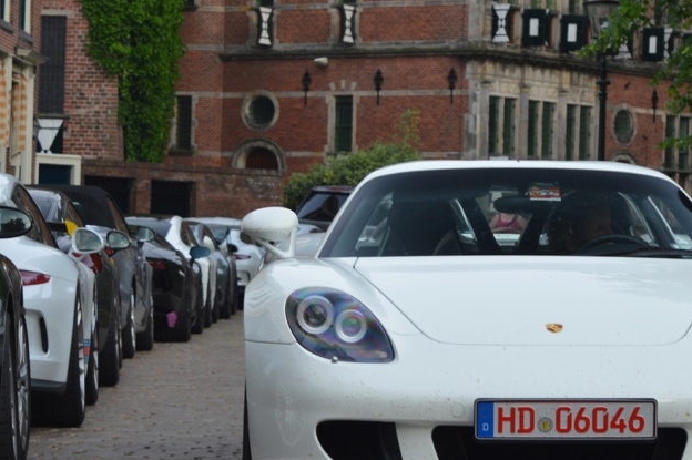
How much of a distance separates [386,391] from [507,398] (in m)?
0.39

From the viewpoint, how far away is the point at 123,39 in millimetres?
68910

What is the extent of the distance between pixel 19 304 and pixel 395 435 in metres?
2.22

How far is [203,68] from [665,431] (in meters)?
67.1

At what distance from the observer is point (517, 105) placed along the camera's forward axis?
72.2 meters

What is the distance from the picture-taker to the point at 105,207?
65.2 feet

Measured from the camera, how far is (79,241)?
43.2 feet

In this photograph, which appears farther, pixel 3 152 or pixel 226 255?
pixel 3 152

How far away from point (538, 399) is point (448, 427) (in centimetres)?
32

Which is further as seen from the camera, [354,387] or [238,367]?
[238,367]

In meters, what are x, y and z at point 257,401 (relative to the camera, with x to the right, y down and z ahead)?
(-0.30, 0.59, 7.86)

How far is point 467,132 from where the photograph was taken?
70801 millimetres

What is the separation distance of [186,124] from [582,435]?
67313 mm

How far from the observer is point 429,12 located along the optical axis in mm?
71468

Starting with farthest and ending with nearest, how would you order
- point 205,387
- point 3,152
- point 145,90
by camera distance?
point 145,90 → point 3,152 → point 205,387

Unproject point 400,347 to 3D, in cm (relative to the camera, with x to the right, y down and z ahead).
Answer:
(18, 39, 757)

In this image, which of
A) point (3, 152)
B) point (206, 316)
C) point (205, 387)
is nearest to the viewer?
point (205, 387)

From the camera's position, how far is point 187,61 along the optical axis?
74306 mm

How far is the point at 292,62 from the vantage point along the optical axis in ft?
241

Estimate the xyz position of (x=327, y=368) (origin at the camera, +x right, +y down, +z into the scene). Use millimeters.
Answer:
(-61, 460, 7586)

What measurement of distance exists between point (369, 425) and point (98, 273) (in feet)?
27.0

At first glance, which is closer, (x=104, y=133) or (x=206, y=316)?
(x=206, y=316)

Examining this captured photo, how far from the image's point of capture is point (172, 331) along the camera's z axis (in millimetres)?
24136
